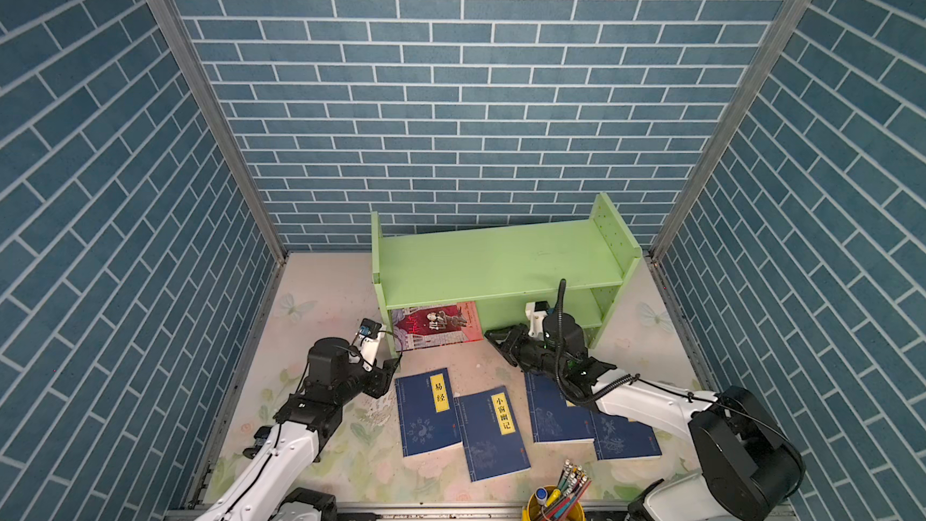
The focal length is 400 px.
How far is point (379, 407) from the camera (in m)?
0.926
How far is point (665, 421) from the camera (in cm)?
53.3
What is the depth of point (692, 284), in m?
1.113
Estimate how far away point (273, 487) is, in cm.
49.0
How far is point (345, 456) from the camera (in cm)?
85.5
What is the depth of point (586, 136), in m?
0.992
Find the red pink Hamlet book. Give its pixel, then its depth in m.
(423, 326), 0.908 m
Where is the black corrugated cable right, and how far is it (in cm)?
(588, 397), 65.8 cm
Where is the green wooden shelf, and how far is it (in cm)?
(498, 268), 83.7 cm
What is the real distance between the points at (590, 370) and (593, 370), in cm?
0.4
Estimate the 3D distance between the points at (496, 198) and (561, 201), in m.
0.188
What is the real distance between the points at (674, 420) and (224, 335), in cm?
99.2
